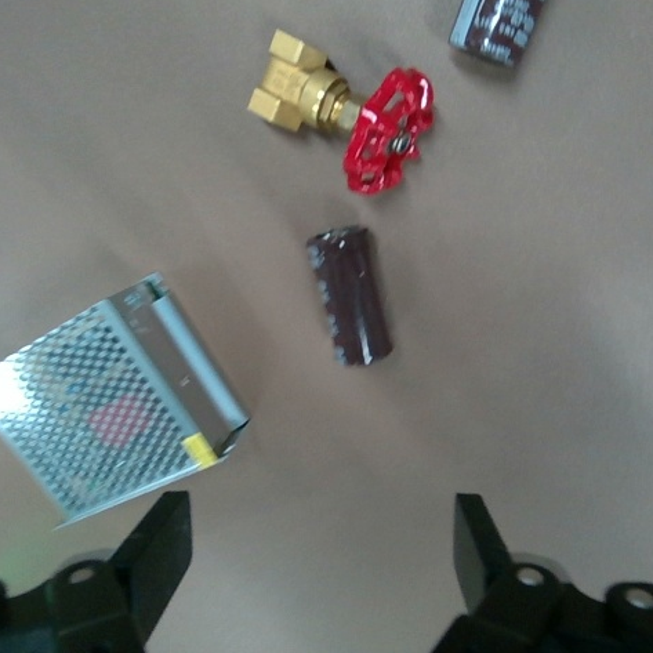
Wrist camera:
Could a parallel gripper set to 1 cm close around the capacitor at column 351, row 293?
no

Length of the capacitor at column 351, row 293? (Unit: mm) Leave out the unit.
65

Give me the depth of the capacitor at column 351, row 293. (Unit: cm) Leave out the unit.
25.3

